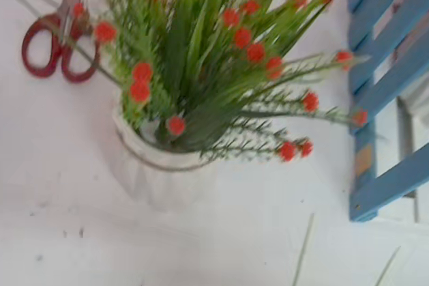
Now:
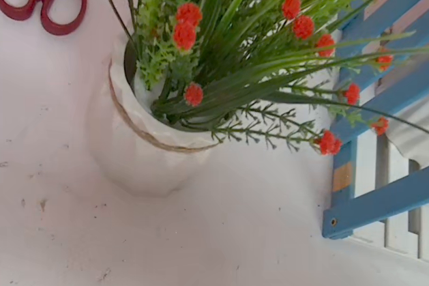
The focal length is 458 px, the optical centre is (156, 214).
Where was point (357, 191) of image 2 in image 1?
[378, 171]
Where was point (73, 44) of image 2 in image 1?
[90, 88]
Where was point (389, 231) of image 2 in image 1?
[419, 205]
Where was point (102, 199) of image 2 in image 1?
[132, 219]
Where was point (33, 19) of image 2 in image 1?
[57, 73]
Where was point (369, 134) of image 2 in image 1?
[388, 111]
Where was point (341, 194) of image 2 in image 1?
[364, 175]
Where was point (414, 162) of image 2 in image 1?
out of view
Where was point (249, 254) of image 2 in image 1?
[275, 249]
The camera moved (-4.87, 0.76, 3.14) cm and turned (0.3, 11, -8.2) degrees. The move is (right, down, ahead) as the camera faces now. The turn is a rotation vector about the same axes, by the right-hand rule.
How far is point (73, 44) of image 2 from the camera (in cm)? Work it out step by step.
Match in image 1: (90, 88)
Lens distortion: small, but non-square pixels can throw off triangulation
Depth: about 33.1 cm
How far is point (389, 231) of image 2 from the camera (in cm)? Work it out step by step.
Match in image 1: (419, 205)
Lens distortion: small
Without the rotation = (419, 205) rotated by (-0.3, -11, 8.2) degrees = (311, 237)
Shift in x = 311 - 389 = -78 px
Pixels from centre = 311 - 156 = 155 px
Depth = (focal length * move right - pixels from centre * move ahead) / shift = (458 * (-4.87) - 155 * 3.14) / (-78) = (-2230.46 - 486.7) / (-78) = -2717.16 / (-78) = 34.8 cm
